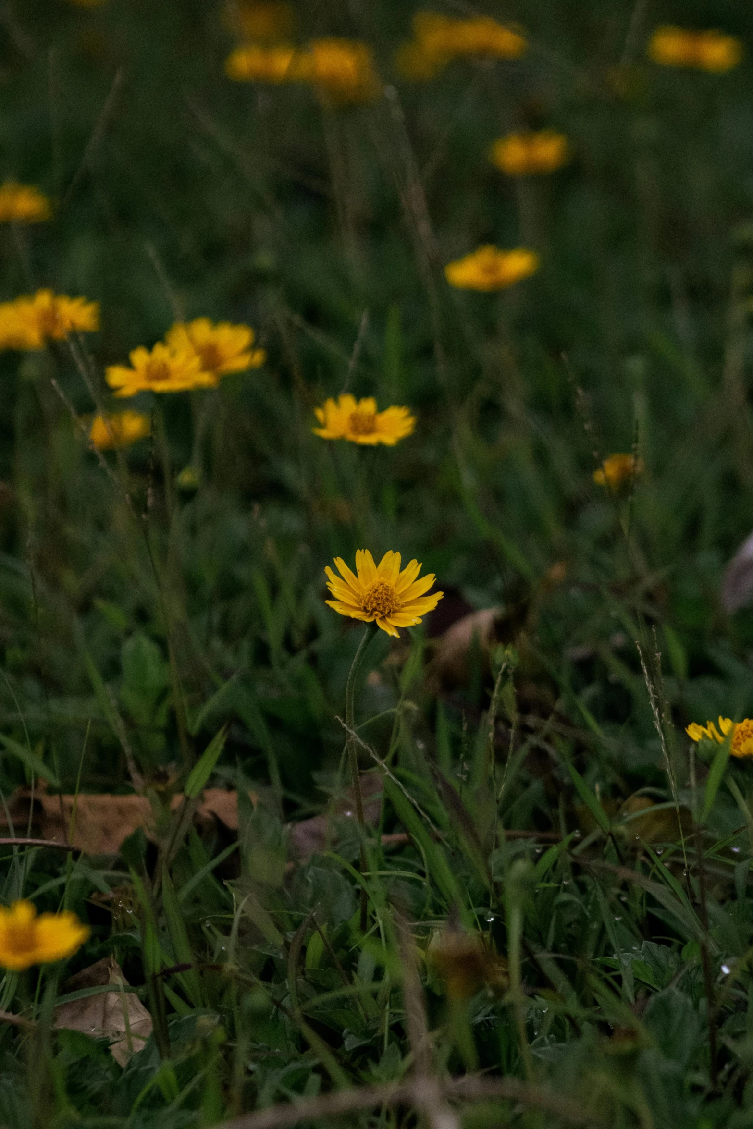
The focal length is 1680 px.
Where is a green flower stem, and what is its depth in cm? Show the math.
Location: (352, 745)
Opposite edges: (361, 930), (366, 626)
Apparent size = sqrt((366 - 361)**2 + (930 - 626)**2) = 304 px
Actual size ~ 6.4 cm
Depth = focal length * actual size / apparent size = 1680 * 6.4 / 304 = 35.4 cm
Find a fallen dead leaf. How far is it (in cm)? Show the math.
Location: (105, 1011)
Opposite edges: (75, 975), (140, 1049)
Apparent size = sqrt((140 - 75)**2 + (1049 - 975)**2) = 98 px
Actual size ~ 2.1 cm
Depth = focal length * actual size / apparent size = 1680 * 2.1 / 98 = 36.0 cm
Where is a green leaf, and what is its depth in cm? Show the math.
Location: (716, 775)
Opposite edges: (701, 821), (731, 730)
Apparent size = sqrt((731 - 701)**2 + (821 - 730)**2) = 96 px
Actual size ~ 2.0 cm
Depth = focal length * actual size / apparent size = 1680 * 2.0 / 96 = 35.0 cm
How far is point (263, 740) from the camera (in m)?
0.424
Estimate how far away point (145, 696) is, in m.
0.429
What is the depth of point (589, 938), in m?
0.366
